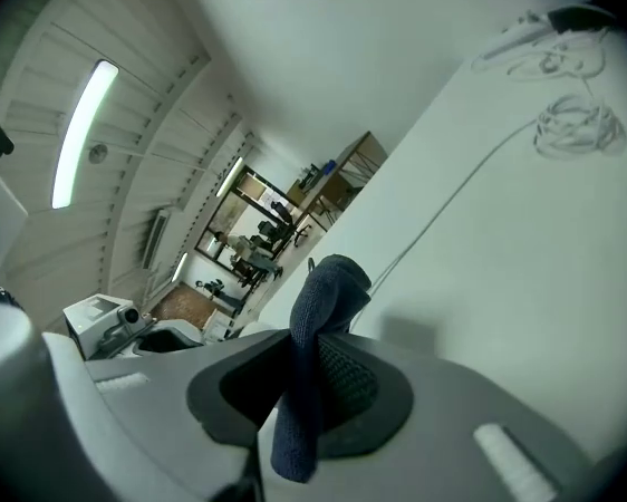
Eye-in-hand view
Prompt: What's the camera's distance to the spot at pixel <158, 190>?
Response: About 2158 millimeters

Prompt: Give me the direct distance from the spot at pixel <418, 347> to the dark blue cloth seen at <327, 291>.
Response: About 85 millimeters

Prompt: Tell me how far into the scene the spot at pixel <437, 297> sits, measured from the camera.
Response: About 117 millimeters

